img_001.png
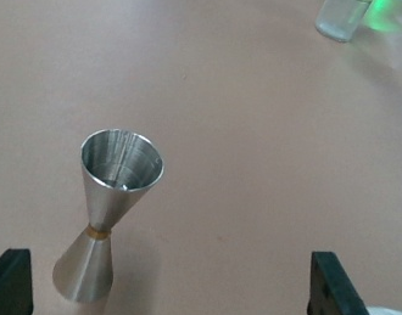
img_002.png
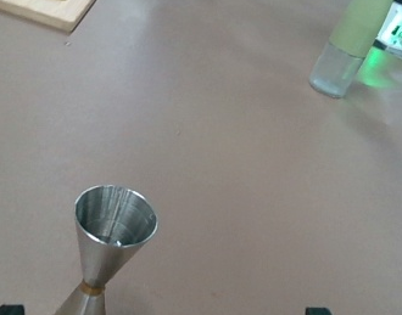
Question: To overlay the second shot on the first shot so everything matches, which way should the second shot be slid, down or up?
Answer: up

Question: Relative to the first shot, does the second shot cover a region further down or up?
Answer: up

